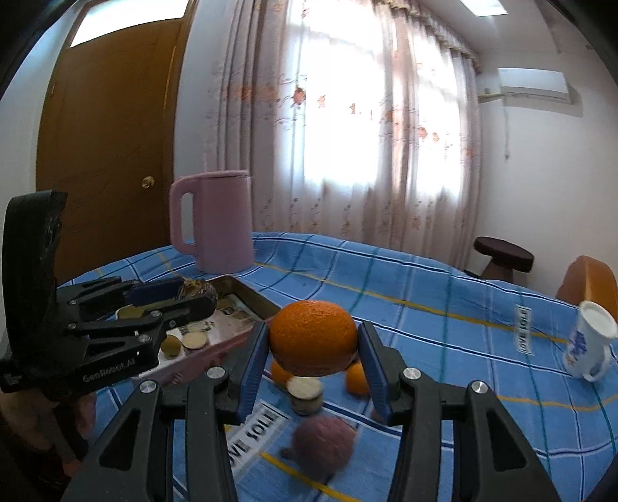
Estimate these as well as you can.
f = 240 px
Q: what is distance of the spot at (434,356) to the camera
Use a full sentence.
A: The camera sees the spot at (434,356) at a depth of 26.3 centimetres.
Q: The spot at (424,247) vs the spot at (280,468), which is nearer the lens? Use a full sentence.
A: Looking at the spot at (424,247) and the spot at (280,468), the camera sits closer to the spot at (280,468).
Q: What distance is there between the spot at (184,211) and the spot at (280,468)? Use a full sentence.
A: The distance separating the spot at (184,211) and the spot at (280,468) is roughly 111.1 centimetres.
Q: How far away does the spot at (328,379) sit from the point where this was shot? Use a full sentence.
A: Seen from the camera, the spot at (328,379) lies at a depth of 23.9 centimetres.
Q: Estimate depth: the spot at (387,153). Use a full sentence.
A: The estimated depth of the spot at (387,153) from the camera is 126.8 centimetres.
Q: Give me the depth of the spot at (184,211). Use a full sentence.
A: The spot at (184,211) lies at roughly 98.8 centimetres from the camera.
